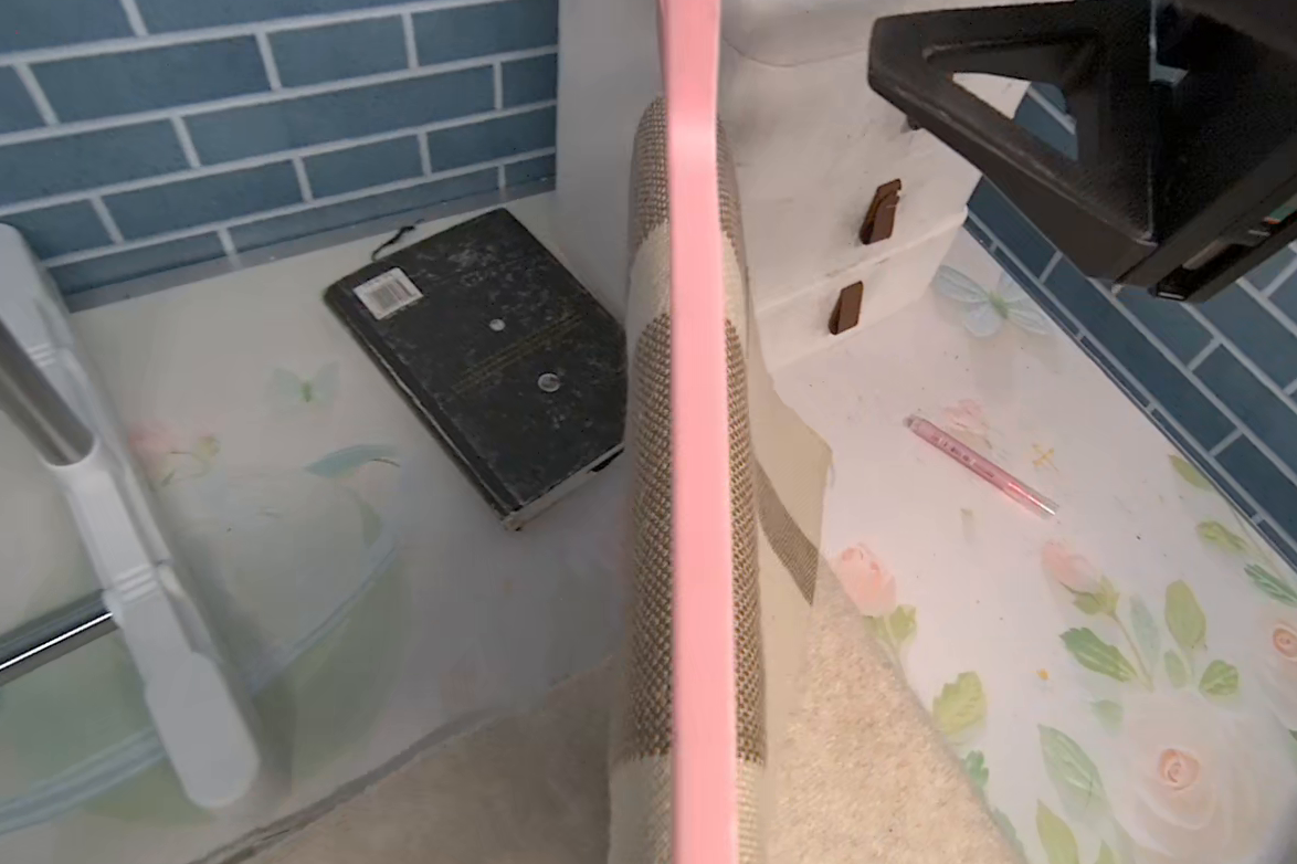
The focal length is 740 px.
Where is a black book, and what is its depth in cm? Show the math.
Location: (487, 365)
Edges: (417, 417), (582, 285)
Size in the image = sqrt((582 - 417)^2 + (417 - 285)^2) = 211 px
Physical size ≈ 14.9 cm
Distance from the camera = focal length * physical size / size in the image = 740 * 14.9 / 211 = 52.3 cm
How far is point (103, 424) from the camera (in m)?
0.417
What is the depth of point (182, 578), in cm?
38.6
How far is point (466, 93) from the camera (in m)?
0.571
